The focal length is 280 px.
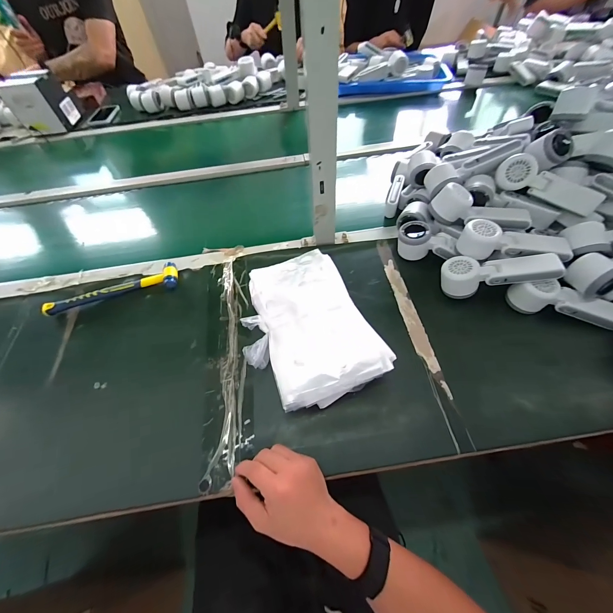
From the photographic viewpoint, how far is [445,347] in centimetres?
56.7

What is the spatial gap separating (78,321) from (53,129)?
0.85m

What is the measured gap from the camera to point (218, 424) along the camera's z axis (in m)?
0.41

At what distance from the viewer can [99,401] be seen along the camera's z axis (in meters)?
0.56

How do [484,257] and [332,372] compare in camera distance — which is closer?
[332,372]

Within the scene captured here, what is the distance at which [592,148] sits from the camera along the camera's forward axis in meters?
0.53

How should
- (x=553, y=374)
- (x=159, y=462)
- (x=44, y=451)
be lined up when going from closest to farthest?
(x=553, y=374) → (x=44, y=451) → (x=159, y=462)

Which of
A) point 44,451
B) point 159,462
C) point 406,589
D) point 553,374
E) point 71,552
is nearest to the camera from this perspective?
point 406,589

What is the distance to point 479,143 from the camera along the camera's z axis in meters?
0.60

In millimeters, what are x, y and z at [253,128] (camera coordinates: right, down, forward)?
(-211, -703, 1114)

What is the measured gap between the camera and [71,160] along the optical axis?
109.6cm

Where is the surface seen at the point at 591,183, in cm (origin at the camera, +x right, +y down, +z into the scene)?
(50.5, -21.8, 49.8)

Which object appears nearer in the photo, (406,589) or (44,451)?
(406,589)

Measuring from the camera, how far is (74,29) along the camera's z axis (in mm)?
1098

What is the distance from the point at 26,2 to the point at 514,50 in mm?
1813

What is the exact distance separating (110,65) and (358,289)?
4.479 feet

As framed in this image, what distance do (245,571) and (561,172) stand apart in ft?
3.11

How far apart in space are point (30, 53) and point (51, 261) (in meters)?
1.14

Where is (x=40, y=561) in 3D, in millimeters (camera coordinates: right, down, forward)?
(-891, 853, 940)

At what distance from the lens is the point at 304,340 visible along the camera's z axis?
1.358ft

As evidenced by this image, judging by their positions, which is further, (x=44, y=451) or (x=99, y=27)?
(x=99, y=27)

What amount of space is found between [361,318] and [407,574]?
1.036 ft

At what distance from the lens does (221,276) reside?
56.6 cm
